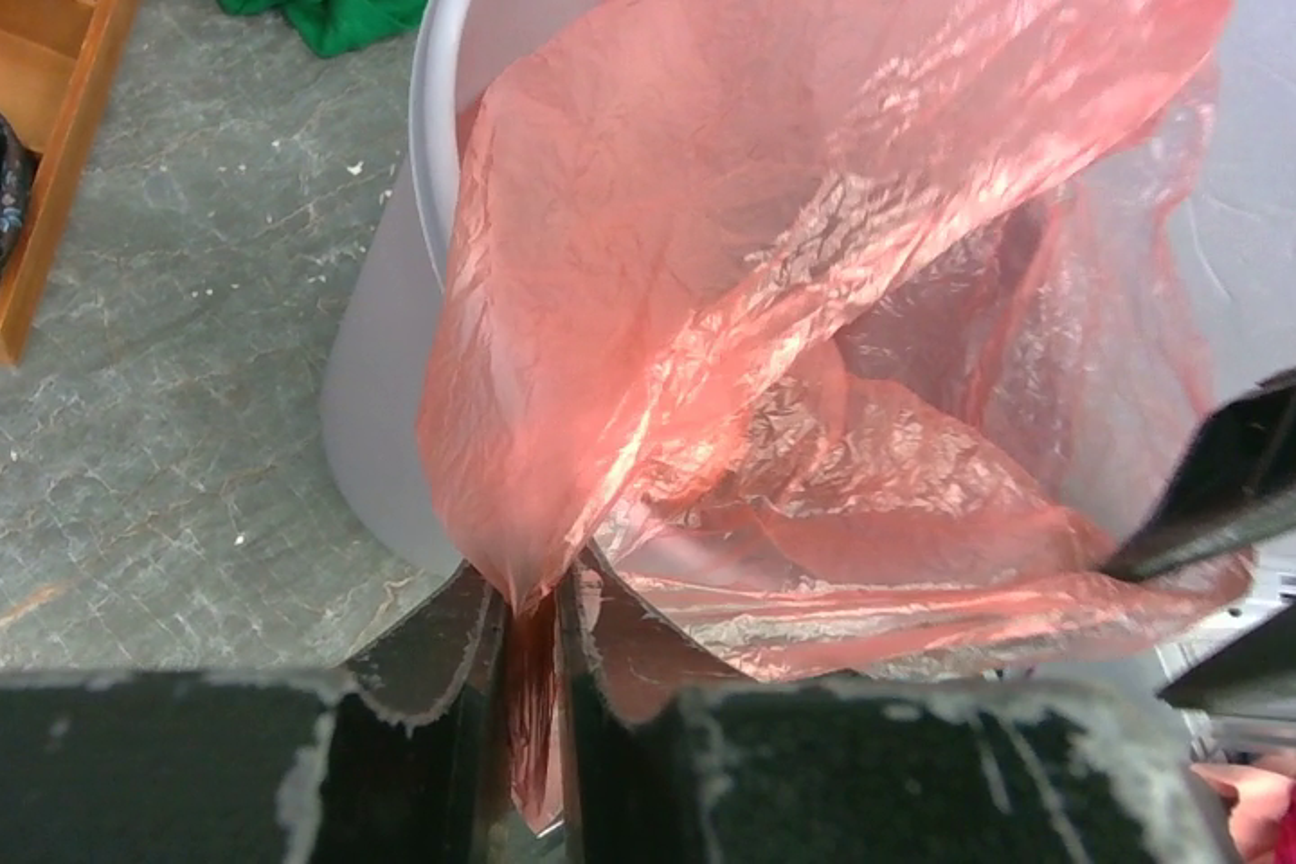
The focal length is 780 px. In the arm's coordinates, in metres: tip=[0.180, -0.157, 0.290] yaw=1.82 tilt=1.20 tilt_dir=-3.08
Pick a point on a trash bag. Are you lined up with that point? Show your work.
Trash bag: pixel (783, 251)
Spot straight below the gripper: (535, 531)
Gap right in the image ≈ 0.055 m
Gap up in the image ≈ 0.065 m
Image right, in the arm's axes = (cos(yaw), sin(yaw)) = (cos(1.82), sin(1.82)) = (-0.247, 0.969)
Image up, in the arm's axes = (-sin(yaw), cos(yaw)) = (-0.969, -0.247)
Move = gap right * image right + gap up * image up = 0.055 * (-0.247, 0.969) + 0.065 * (-0.969, -0.247) = (-0.077, 0.037) m
Goal = tip + move = (0.180, -0.157) + (-0.077, 0.037) = (0.103, -0.120) m
Distance to move = sqrt((-0.077)^2 + 0.037^2) = 0.085 m
Lined up (within 0.02 m)? 0.085 >= 0.02, so no
